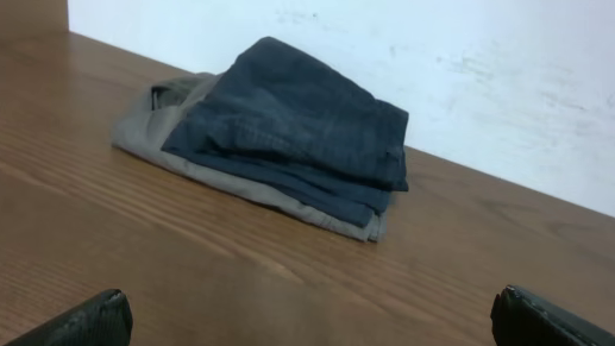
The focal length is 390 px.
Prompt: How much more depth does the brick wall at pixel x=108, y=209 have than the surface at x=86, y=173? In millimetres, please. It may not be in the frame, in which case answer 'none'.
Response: none

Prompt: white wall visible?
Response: Yes.

